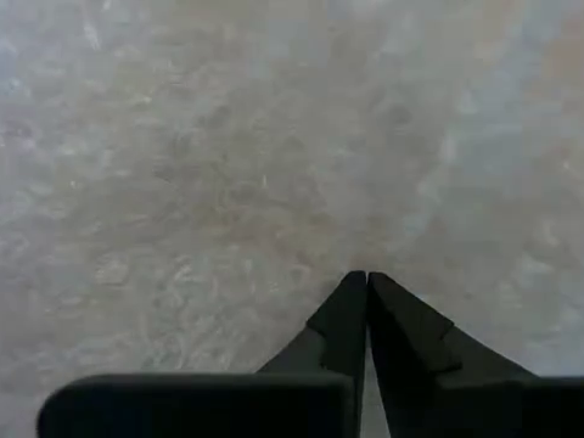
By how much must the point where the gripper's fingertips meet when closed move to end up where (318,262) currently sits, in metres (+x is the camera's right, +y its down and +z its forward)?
(-0.013, -0.008, 0.002)

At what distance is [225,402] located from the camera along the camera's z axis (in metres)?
0.035

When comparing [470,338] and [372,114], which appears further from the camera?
[372,114]

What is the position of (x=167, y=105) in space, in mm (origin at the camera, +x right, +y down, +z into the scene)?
(-35, -33, 117)

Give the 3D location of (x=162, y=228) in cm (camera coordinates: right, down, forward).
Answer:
(-3.7, 0.3, 11.6)

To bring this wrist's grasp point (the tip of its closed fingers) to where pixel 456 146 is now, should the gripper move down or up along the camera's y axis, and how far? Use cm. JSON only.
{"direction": "up", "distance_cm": 4.3}

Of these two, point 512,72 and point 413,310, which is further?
point 512,72

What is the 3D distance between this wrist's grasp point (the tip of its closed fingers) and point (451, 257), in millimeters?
28

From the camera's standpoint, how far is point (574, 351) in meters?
0.106

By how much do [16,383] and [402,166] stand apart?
114 mm

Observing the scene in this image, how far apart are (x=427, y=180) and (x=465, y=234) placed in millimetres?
20

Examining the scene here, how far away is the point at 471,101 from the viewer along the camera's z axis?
12.4 cm

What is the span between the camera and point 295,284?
0.108 m

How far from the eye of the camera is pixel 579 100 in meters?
0.123

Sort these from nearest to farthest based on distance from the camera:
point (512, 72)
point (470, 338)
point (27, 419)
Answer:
1. point (470, 338)
2. point (27, 419)
3. point (512, 72)

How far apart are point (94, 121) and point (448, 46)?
0.364ft

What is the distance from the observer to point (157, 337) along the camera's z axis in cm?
10.9

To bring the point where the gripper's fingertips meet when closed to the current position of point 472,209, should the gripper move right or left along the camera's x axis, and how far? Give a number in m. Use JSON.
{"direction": "right", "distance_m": 0.035}

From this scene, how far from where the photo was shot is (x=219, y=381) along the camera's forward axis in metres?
0.035

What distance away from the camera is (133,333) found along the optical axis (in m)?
0.109

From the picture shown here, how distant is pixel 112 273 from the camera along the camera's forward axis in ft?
0.364

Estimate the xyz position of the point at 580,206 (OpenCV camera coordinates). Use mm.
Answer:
(93, -4, 117)

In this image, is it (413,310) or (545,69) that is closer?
(413,310)

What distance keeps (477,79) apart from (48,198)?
13.2 centimetres

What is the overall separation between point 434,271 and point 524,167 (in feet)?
0.155

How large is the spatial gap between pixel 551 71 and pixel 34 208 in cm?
16.2

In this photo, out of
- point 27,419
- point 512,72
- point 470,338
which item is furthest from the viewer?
point 512,72
